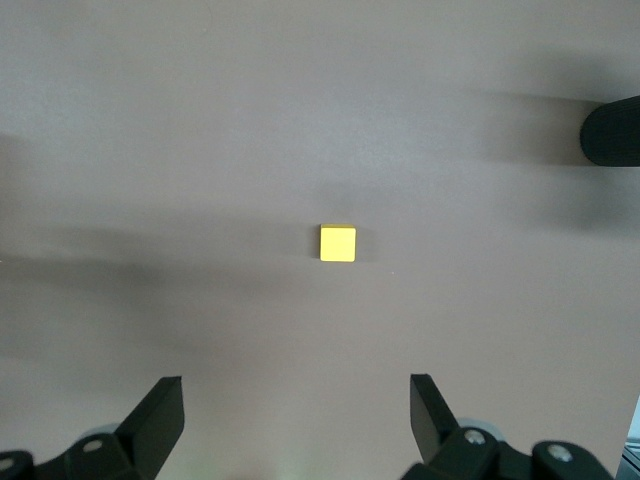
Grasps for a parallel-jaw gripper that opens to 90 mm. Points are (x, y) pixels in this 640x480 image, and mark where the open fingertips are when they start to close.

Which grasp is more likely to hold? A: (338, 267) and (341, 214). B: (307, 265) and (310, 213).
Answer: A

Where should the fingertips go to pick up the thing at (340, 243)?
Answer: [[313, 241], [358, 241]]

